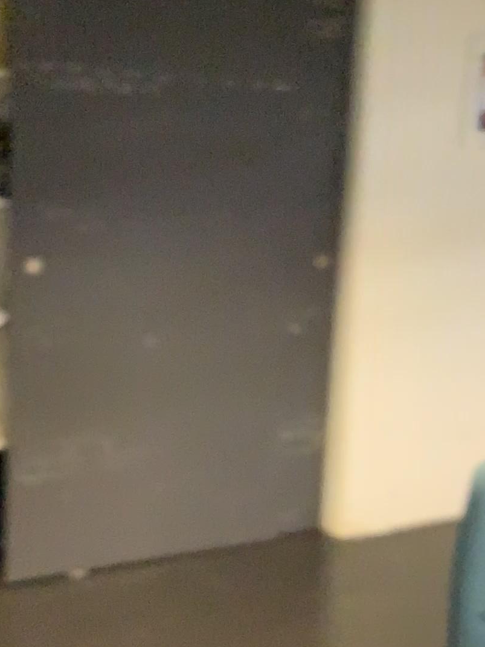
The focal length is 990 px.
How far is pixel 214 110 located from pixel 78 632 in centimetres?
173

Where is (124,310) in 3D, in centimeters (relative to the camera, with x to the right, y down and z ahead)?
(-40, -4, 328)

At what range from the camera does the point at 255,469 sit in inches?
144

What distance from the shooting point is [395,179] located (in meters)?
3.67

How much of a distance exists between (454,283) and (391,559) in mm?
1090

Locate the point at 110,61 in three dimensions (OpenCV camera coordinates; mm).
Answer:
(-420, -831, 3106)

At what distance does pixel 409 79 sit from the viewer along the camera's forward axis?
3615 mm

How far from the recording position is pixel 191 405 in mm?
3467

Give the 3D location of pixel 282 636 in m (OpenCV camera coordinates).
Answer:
(0.12, 0.95, 3.00)

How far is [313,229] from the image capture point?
11.8ft

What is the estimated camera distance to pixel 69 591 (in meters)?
3.24

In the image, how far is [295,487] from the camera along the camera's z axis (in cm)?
378

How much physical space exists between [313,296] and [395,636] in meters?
1.23

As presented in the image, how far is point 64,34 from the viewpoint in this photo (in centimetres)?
302

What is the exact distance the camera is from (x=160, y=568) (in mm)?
3448
